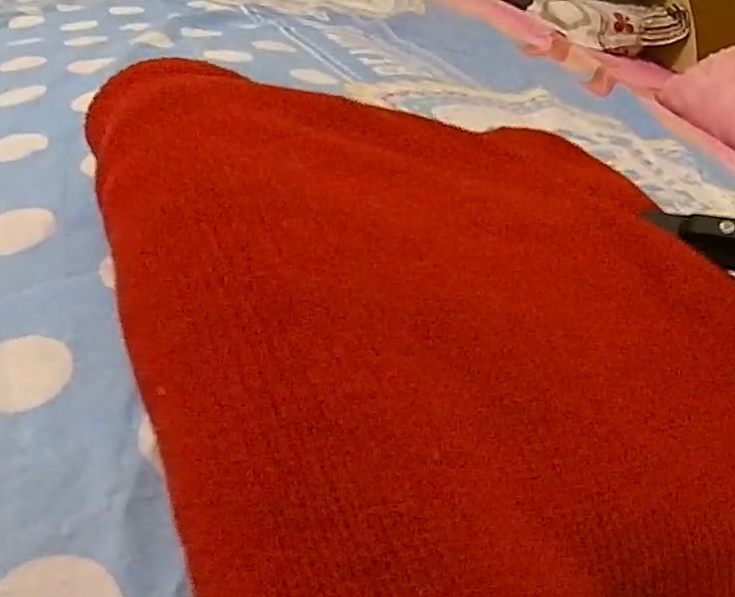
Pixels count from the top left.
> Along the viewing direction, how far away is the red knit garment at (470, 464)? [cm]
10.4
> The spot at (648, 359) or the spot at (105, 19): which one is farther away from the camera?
spot at (105, 19)
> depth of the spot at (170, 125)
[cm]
16.2
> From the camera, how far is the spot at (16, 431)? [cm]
12.9
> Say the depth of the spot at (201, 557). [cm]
9.0
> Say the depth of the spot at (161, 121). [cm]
16.3
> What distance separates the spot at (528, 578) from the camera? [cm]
9.1
